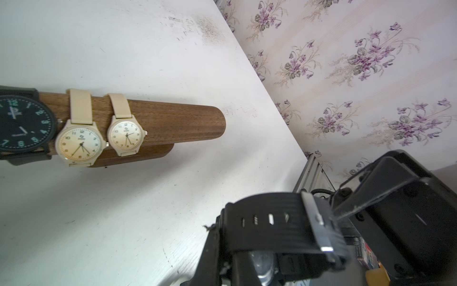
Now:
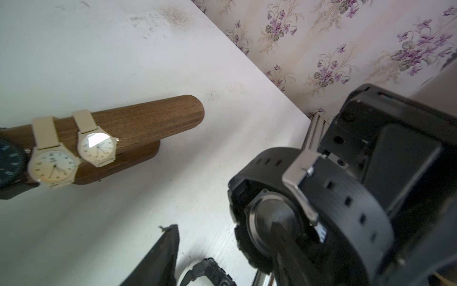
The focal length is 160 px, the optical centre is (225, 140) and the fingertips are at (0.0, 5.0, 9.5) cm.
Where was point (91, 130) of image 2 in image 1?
[126, 118]
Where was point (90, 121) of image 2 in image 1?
[126, 107]
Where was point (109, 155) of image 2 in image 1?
[134, 147]
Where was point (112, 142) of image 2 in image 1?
[140, 135]
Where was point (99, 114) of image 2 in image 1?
[133, 103]
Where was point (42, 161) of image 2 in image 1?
[71, 136]
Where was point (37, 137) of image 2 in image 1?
[73, 110]
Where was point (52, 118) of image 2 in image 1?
[90, 94]
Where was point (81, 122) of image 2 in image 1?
[117, 106]
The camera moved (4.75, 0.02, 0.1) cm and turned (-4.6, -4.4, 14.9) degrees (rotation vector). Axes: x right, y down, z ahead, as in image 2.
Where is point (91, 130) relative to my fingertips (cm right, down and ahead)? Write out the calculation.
Match in image 1: (126, 118)
Lens distortion: small
With the camera's turn undone = (126, 118) rotated by (4.6, 4.4, -14.9) degrees = (138, 130)
Disparity in x = 138 − 91 = 47 px
Pixels from centre = 138 − 225 = -87 px
Depth = (focal length × move right − pixels from centre × move ahead) / disparity = (160 × 4.75 − (-87) × 0.1) / 47 = (760 − (-8.7)) / 47 = 768.7 / 47 = 16.4 cm
Right of the camera = (x − centre x) × depth / focal length = (91 − 225) × 16.4 / 160 = -13.7 cm
Down from the camera = (y − centre y) × depth / focal length = (130 − 140) × 16.4 / 160 = -1.0 cm
From the fingertips = (right, down, depth) − fingertips = (-13.7, -1.0, 16.4) − (0.0, 5.0, 9.5) = (-13.7, -6.0, 6.9) cm
Between the fingers? no
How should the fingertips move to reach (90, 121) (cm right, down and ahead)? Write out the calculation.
Match in image 1: (126, 107)
Lens distortion: small
With the camera's turn undone = (126, 107) rotated by (4.6, 4.4, -14.9) degrees = (134, 120)
Disparity in x = 134 − 90 = 44 px
Pixels from centre = 134 − 225 = -91 px
Depth = (focal length × move right − pixels from centre × move ahead) / disparity = (160 × 4.75 − (-91) × 0.1) / 44 = (760 − (-9.1)) / 44 = 769.1 / 44 = 17.5 cm
Right of the camera = (x − centre x) × depth / focal length = (90 − 225) × 17.5 / 160 = -14.8 cm
Down from the camera = (y − centre y) × depth / focal length = (121 − 140) × 17.5 / 160 = -2.1 cm
From the fingertips = (right, down, depth) − fingertips = (-14.8, -2.1, 17.5) − (0.0, 5.0, 9.5) = (-14.8, -7.1, 8.0) cm
Between the fingers? no
